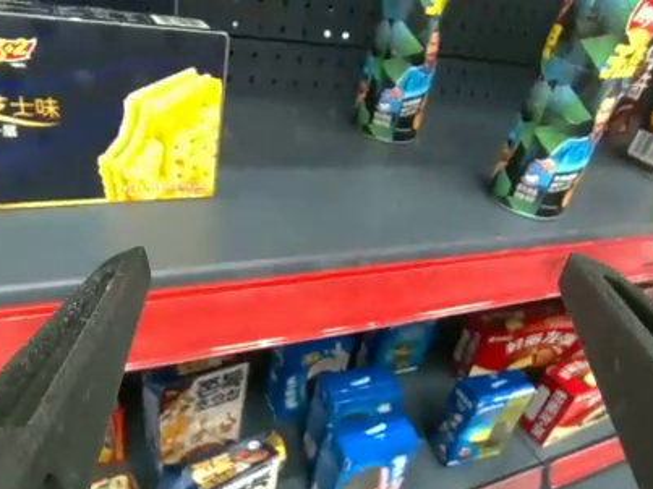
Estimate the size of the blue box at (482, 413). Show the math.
Real size: about 13.7 cm
Opposite edges: (456, 463), (503, 373)
Size in the image = sqrt((503 - 456)^2 + (463 - 373)^2) = 102 px
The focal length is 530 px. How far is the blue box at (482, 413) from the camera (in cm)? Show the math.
Depth = focal length * real size / size in the image = 530 * 13.7 / 102 = 71.2 cm
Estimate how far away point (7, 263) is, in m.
0.25
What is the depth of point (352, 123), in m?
0.52
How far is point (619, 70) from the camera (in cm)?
36.3
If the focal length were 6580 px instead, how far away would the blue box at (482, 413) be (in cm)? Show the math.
Depth = focal length * real size / size in the image = 6580 * 13.7 / 102 = 883.8 cm
